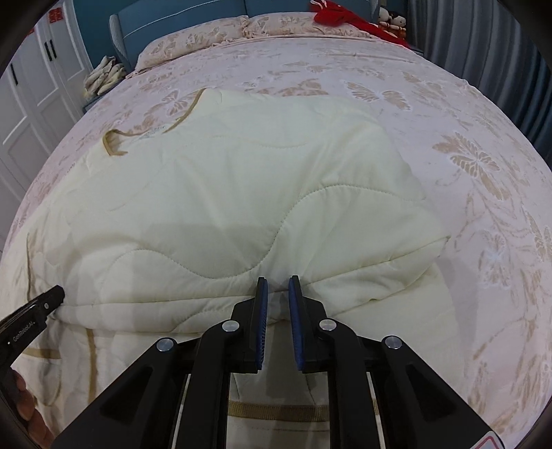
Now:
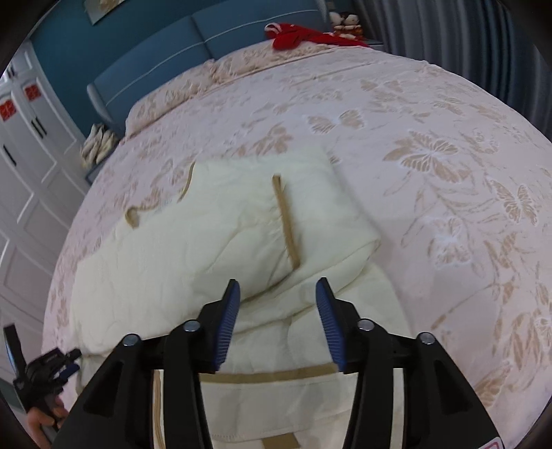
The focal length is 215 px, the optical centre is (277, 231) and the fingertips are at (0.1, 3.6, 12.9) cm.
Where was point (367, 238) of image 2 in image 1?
[441, 231]
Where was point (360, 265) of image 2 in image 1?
[425, 264]
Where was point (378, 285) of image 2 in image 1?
[439, 297]
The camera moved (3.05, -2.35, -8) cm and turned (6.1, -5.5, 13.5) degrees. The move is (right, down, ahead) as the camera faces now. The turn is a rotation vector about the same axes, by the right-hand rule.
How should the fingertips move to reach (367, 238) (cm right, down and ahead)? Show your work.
Match in image 1: (441, 231)
Lens distortion: too large to triangulate
Estimated depth ≈ 17.5 cm
Right of the camera ≈ 7.8 cm
Down from the camera ≈ 0.5 cm
Offset = (right, down, depth) - fingertips = (7.8, 0.5, 17.5) - (0.1, 3.6, 12.9) = (7.7, -3.1, 4.6) cm
Would closing now pinch that exact spot? no
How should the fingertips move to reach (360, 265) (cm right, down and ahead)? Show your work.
Match in image 1: (425, 264)
Lens distortion: too large to triangulate
Estimated depth ≈ 16.8 cm
Right of the camera ≈ 6.9 cm
Down from the camera ≈ 2.8 cm
Offset = (right, down, depth) - fingertips = (6.9, 2.8, 16.8) - (0.1, 3.6, 12.9) = (6.8, -0.8, 3.9) cm
Would closing now pinch that exact spot? no
